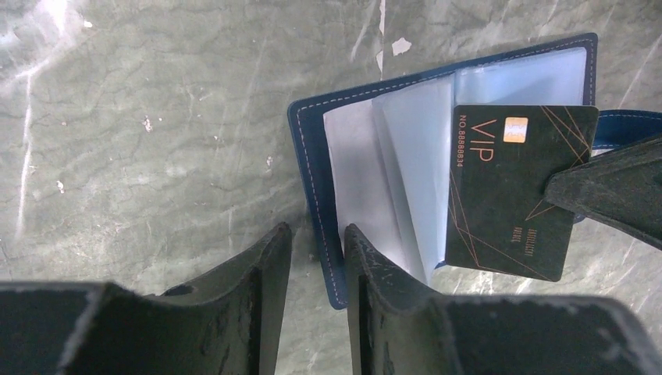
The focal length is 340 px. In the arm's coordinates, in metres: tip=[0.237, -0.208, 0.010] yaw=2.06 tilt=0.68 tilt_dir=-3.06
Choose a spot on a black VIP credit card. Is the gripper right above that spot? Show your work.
Black VIP credit card: pixel (517, 142)
Spot straight below the gripper: (312, 224)
Error right in the image ≈ 0.085 m
Error up in the image ≈ 0.039 m
Image right, in the arm's axes = (cos(yaw), sin(yaw)) = (cos(2.06), sin(2.06)) = (-0.470, 0.883)
Image up, in the arm's axes = (-sin(yaw), cos(yaw)) = (-0.883, -0.470)
Move = error right × image right + error up × image up = 0.085 × (-0.470, 0.883) + 0.039 × (-0.883, -0.470) = (-0.074, 0.057) m
Target = tip + move = (0.237, -0.208) + (-0.074, 0.057) = (0.163, -0.151) m
Distance to move = √((-0.074)² + 0.057²) = 0.093 m
Lined up (within 0.02 m)? 0.093 ≥ 0.02, so no
